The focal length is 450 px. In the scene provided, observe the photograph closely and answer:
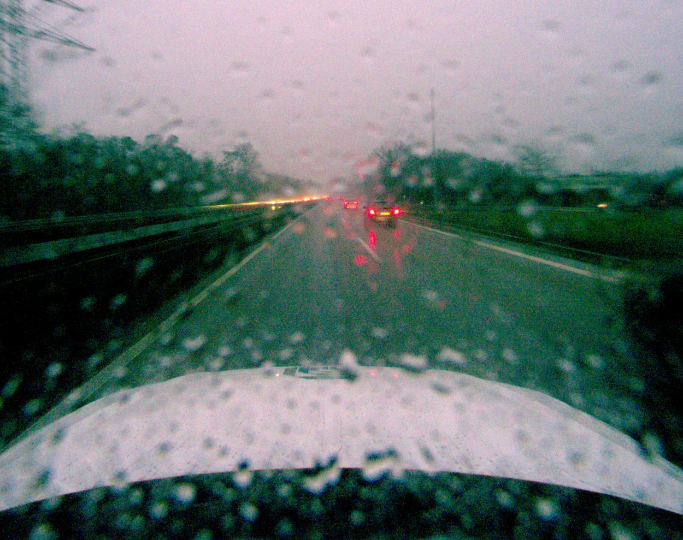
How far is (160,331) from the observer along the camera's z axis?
5.30 meters

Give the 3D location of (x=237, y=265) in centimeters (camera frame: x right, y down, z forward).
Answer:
(-247, -12, 1045)

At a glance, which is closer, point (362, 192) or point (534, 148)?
point (534, 148)

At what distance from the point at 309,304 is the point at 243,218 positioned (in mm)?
14503

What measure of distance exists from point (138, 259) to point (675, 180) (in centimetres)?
1435

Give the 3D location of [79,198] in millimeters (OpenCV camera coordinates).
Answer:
(-31853, -8434, 51750)

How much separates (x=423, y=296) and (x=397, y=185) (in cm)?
1685

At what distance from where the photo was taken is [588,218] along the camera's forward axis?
69.8 feet

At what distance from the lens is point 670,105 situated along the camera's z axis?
12.6 m

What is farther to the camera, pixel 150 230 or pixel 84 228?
pixel 150 230

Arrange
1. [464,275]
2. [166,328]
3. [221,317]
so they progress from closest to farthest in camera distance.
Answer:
[166,328]
[221,317]
[464,275]

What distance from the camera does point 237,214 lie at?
18759 mm

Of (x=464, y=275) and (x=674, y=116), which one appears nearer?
(x=464, y=275)

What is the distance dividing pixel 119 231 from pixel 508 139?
11733 millimetres

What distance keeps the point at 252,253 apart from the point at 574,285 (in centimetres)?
786

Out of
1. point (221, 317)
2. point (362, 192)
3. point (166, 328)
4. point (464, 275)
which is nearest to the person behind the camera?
point (166, 328)

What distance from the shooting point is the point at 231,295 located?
23.7 feet

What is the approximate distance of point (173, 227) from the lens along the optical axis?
11.0 metres

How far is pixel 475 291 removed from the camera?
25.1 ft

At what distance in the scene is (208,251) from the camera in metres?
13.1

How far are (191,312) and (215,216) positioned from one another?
30.6ft

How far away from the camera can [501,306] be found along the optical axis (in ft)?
21.4

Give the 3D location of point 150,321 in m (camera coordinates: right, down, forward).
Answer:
(-2.47, 0.65, 5.79)
